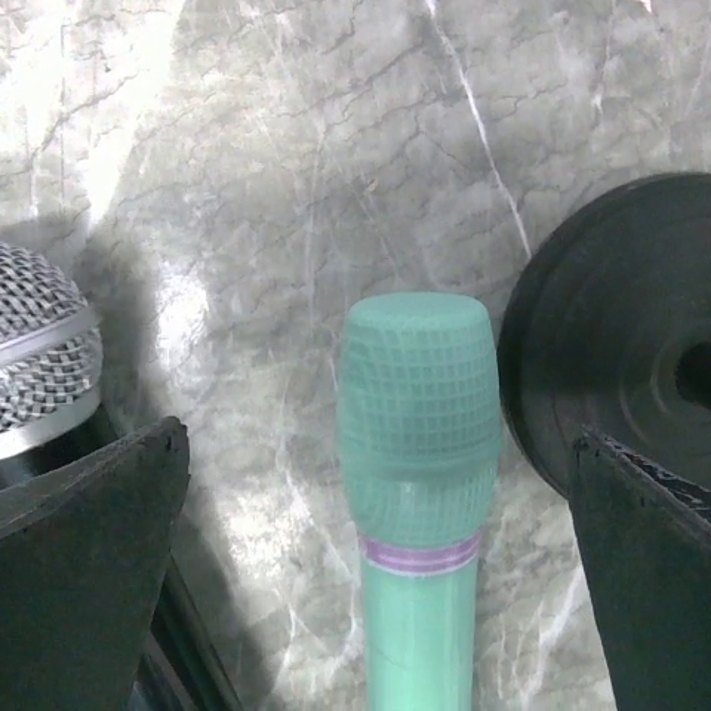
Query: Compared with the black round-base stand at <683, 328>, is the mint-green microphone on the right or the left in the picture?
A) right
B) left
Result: B) left
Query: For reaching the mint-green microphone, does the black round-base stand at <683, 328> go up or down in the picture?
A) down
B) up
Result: A) down
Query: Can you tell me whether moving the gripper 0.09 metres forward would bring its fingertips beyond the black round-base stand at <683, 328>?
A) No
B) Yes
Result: B) Yes
